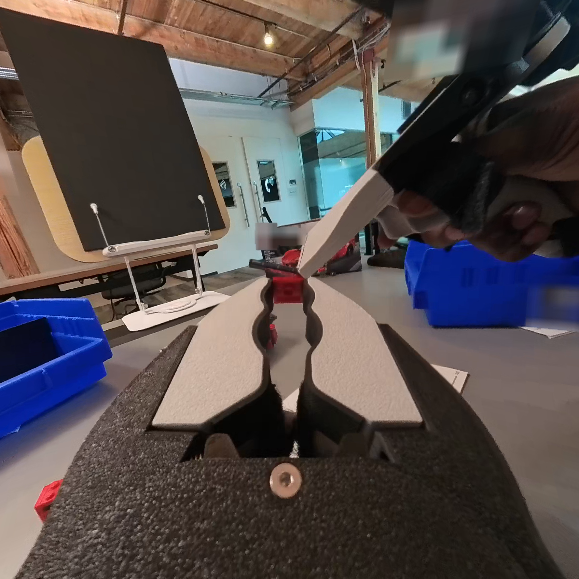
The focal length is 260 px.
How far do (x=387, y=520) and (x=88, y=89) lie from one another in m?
0.761

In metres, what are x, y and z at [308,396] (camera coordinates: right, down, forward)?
(0.005, 0.030, 0.073)

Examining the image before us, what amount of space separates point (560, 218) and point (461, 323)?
21.8cm

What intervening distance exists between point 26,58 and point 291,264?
62.8cm

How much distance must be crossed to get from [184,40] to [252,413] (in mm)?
5281

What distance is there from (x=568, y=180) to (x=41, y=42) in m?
0.796

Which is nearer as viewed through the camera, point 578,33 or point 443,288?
point 578,33

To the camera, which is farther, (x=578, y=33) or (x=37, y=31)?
(x=37, y=31)

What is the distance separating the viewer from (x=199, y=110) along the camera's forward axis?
4598mm

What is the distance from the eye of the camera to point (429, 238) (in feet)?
0.486

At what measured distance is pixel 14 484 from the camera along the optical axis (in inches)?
7.81

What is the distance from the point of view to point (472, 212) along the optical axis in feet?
0.357

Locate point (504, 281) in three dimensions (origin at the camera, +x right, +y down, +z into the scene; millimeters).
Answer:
(236, -9, 291)

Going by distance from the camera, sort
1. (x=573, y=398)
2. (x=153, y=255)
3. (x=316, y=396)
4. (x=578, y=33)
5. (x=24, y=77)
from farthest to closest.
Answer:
1. (x=153, y=255)
2. (x=24, y=77)
3. (x=573, y=398)
4. (x=578, y=33)
5. (x=316, y=396)

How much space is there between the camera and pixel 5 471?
0.695ft

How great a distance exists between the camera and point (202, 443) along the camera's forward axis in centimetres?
6.1

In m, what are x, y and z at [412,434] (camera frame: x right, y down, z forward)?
(0.028, 0.034, 0.060)

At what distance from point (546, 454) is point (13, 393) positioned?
430mm

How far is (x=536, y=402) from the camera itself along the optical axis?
0.201 meters

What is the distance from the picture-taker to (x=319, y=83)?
495.6 cm

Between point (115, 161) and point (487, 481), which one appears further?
point (115, 161)

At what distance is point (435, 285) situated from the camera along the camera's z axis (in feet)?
1.030

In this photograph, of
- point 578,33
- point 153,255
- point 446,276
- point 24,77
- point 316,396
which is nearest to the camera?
point 316,396
